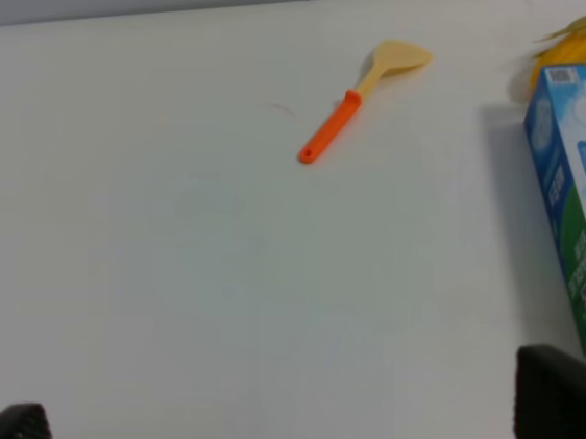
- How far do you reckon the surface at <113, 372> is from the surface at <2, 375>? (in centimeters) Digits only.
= 7.0
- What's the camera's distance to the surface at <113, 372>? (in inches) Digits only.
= 15.9
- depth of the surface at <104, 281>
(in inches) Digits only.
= 17.7
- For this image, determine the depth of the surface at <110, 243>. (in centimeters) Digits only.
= 47.2
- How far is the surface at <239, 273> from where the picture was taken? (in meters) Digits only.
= 0.451
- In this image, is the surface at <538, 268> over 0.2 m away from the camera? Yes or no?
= yes
